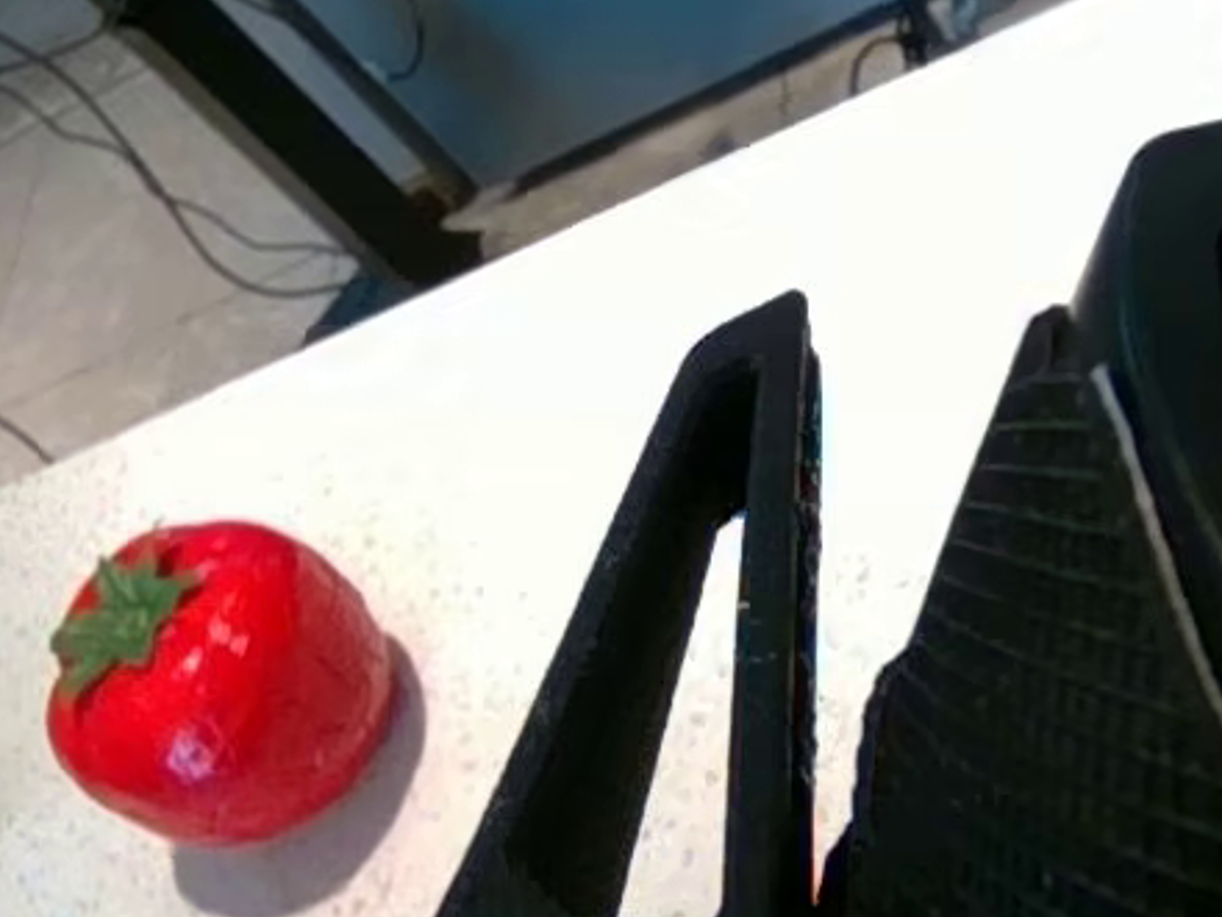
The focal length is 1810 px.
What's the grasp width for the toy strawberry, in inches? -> 3.2 inches.
